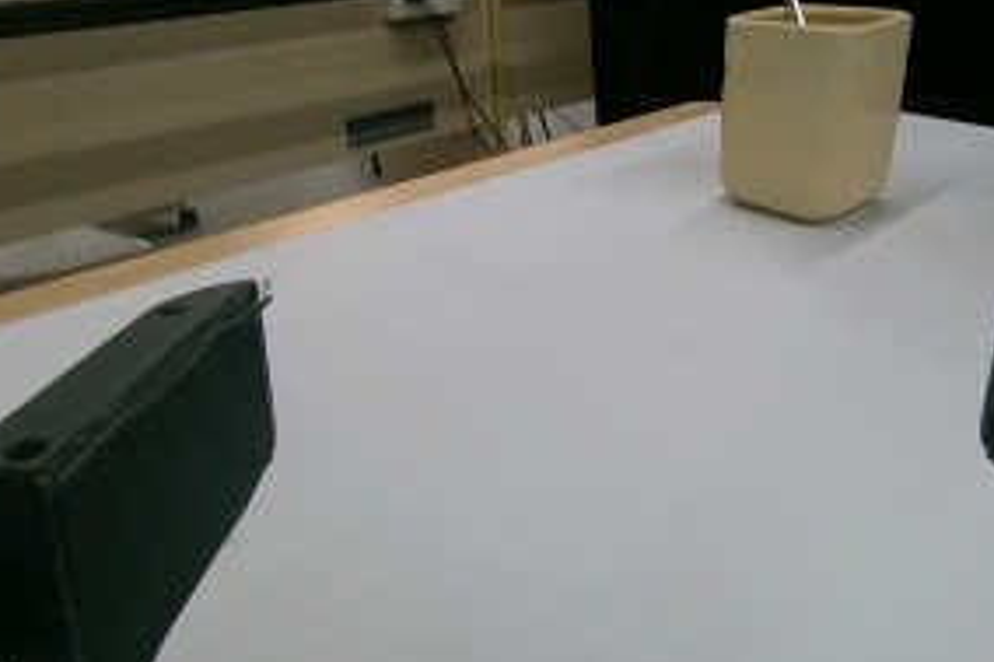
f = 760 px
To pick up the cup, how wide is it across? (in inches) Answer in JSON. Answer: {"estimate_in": 3.9}
